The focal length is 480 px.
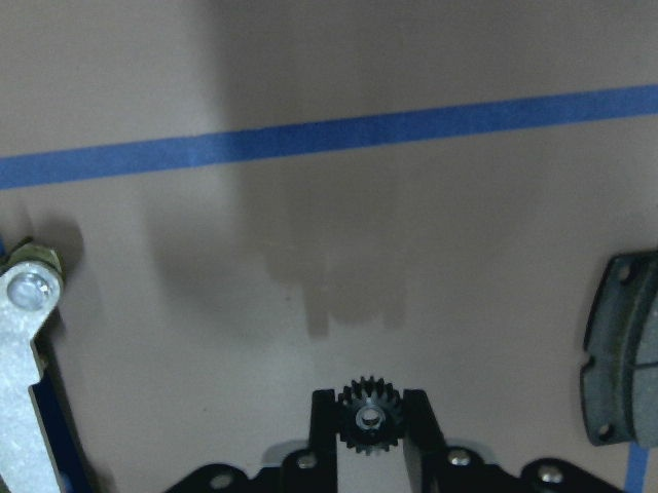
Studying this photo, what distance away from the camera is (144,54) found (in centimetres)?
14.4

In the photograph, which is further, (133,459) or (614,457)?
(614,457)

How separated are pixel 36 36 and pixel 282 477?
0.138m

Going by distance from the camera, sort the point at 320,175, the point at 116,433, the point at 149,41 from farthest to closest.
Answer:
the point at 116,433 → the point at 320,175 → the point at 149,41

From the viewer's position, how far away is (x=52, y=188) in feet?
0.506

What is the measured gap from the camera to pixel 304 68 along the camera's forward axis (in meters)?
0.150

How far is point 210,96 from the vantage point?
0.492 ft

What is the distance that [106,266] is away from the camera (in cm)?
16.6

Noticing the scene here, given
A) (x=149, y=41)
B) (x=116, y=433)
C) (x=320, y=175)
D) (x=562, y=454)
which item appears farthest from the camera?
(x=562, y=454)

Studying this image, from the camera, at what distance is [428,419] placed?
0.130 metres

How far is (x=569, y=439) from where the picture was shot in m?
0.218

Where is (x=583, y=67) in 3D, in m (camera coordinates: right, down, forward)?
(0.082, -0.059, 0.159)

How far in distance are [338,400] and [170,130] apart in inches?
3.91

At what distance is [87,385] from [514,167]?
17.7cm

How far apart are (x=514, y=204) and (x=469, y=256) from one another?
2.5cm

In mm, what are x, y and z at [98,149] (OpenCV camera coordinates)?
(-75, -30, 151)

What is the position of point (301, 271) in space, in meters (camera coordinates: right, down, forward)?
(-0.013, 0.010, 0.174)

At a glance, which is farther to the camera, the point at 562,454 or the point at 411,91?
the point at 562,454

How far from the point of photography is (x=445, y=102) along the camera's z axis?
15.8 cm

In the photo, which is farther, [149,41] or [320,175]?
[320,175]

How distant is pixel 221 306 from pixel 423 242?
7.7 centimetres

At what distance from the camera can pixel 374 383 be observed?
0.485 ft

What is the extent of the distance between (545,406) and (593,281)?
60mm
